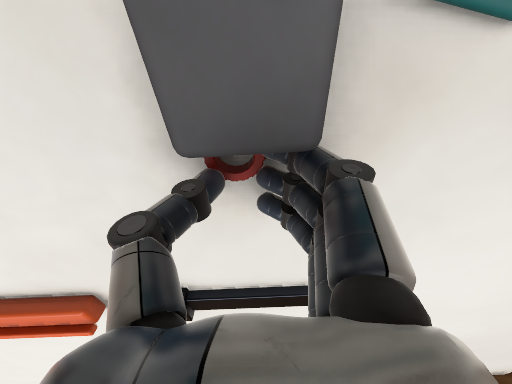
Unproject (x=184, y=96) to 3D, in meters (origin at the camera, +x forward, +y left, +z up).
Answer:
(0.062, 0.023, 0.031)

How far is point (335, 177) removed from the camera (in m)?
0.073

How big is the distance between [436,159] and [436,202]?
5.0cm

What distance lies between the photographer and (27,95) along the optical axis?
0.377 feet

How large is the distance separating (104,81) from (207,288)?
24.6cm

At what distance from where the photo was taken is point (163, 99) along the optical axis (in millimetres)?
63

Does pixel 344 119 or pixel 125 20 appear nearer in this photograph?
pixel 125 20

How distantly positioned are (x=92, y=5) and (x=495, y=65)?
216mm

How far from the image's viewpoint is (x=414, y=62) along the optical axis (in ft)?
0.354

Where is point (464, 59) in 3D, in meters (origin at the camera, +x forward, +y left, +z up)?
(0.107, -0.116, 0.074)

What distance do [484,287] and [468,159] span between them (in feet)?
0.846

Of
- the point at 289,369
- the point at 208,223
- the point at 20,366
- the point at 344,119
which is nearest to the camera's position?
the point at 289,369

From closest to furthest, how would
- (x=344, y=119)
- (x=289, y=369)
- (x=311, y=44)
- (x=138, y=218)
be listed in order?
(x=289, y=369)
(x=311, y=44)
(x=138, y=218)
(x=344, y=119)

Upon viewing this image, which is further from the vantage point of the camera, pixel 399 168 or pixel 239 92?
pixel 399 168

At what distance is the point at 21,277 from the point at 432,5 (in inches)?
17.62

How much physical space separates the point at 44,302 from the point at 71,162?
0.252 m

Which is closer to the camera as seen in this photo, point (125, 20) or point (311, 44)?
point (311, 44)

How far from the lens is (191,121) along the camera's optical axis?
0.067 meters

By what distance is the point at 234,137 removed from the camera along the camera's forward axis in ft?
0.232

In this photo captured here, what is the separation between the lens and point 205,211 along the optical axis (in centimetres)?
11.5

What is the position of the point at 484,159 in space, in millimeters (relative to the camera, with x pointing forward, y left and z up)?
(146, -174, 25)

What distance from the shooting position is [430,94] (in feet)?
0.387

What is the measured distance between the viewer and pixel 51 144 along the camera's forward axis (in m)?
0.134
